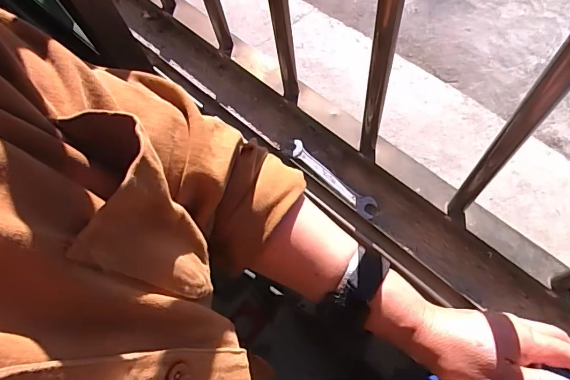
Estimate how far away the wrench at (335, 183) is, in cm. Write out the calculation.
Edge pixels: (292, 147), (374, 213)
Actual size across the line of sight ~ 12.4 cm
Size in the image = sqrt((374 - 292)**2 + (213 - 147)**2) = 105 px
Focal length ~ 420 px
Distance from the camera = focal length * actual size / size in the image = 420 * 12.4 / 105 = 49.6 cm
